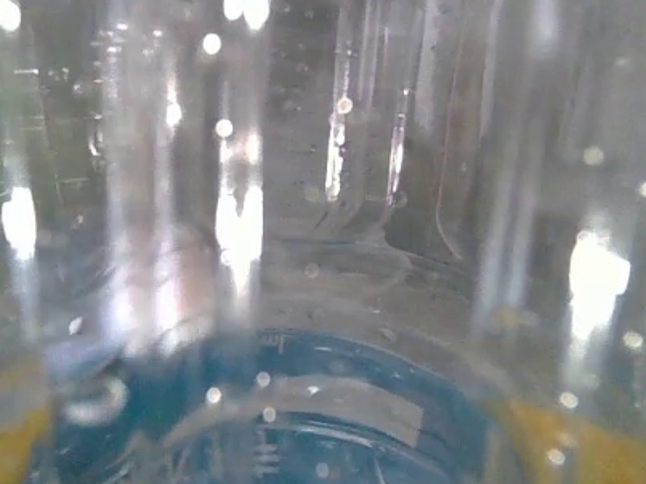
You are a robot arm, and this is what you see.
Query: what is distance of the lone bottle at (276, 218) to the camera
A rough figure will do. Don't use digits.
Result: eighteen centimetres
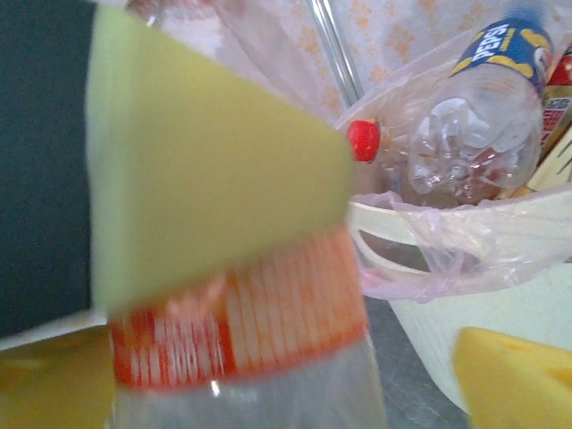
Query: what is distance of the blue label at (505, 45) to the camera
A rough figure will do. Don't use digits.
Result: twenty-one centimetres
